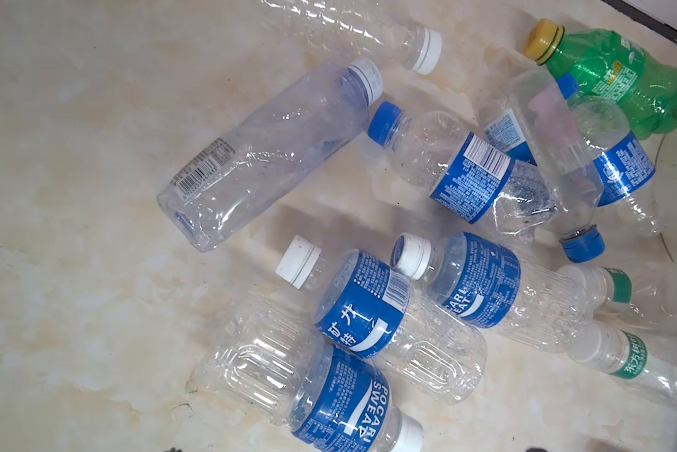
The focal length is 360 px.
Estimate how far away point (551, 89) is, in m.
0.296
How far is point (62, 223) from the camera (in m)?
0.248
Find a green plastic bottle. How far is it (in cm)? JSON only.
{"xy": [614, 68], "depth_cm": 31.4}
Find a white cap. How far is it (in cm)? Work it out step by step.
Position in the image: (299, 257)
Edges: (286, 280), (309, 242)
Apparent size = √((309 − 286)² + (280 − 242)²) = 44 px
Actual size ≈ 2.9 cm
Distance from the camera = focal length × actual size ÷ apparent size = 360 × 2.9 ÷ 44 = 23.7 cm
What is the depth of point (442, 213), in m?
0.323
